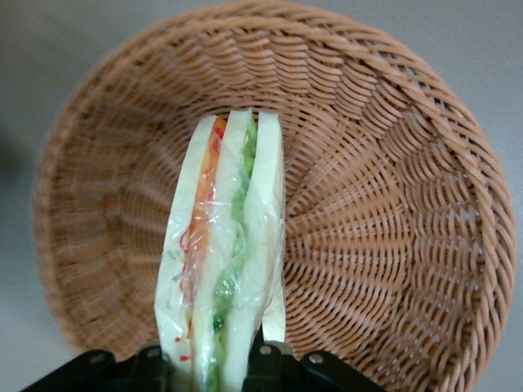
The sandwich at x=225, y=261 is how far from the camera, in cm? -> 12.6 cm
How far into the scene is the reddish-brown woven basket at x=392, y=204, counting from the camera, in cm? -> 21.2 cm
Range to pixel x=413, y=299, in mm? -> 215 mm
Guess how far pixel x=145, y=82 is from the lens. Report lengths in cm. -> 19.7 cm
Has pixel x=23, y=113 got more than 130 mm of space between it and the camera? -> Yes
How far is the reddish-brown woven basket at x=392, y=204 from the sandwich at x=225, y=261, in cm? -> 13.5 cm
